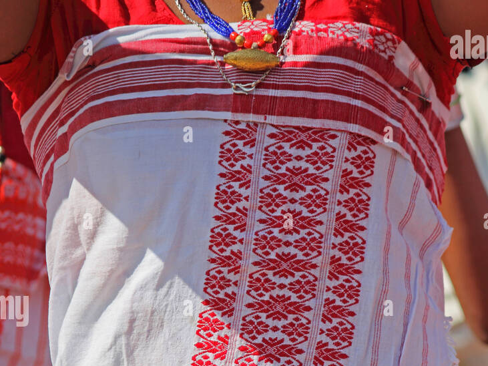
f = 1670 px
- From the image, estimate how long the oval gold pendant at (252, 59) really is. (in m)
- 0.04 m
